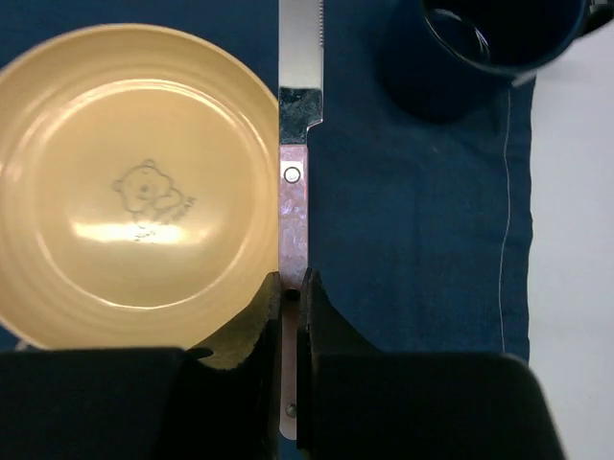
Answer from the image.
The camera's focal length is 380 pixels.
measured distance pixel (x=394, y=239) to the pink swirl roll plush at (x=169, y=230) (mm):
not in this picture
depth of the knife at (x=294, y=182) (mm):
137
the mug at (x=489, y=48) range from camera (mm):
263
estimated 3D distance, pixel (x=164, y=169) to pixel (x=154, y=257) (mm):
57
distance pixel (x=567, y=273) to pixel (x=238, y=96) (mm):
258
